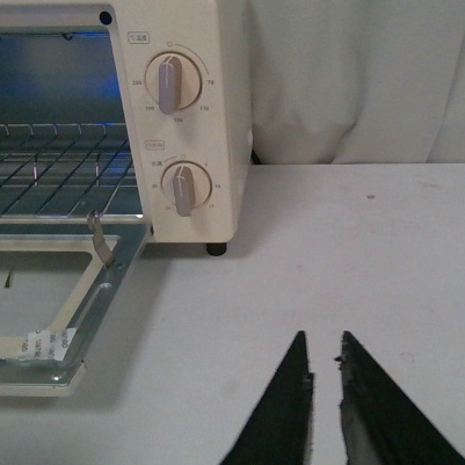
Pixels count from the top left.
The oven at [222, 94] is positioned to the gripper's left.
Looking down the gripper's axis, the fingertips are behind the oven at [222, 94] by 234 millimetres.
